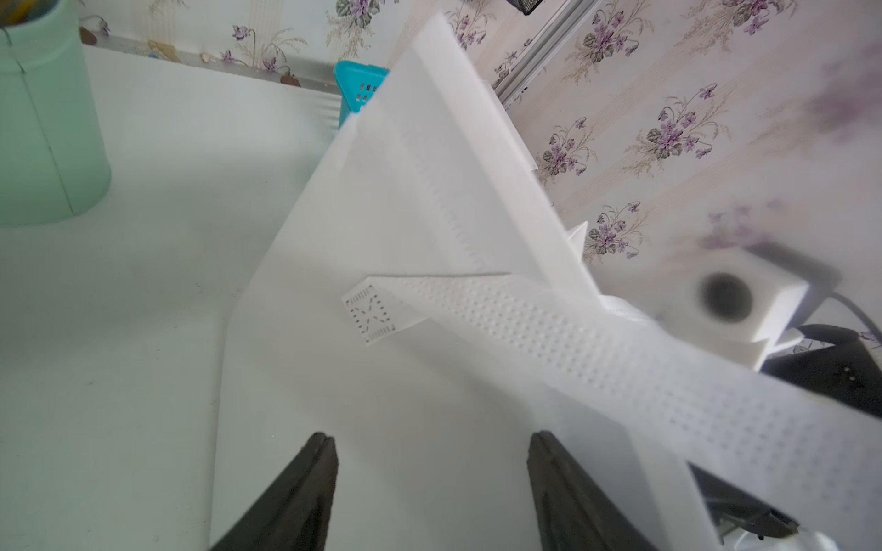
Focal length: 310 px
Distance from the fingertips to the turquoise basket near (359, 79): 425 millimetres.
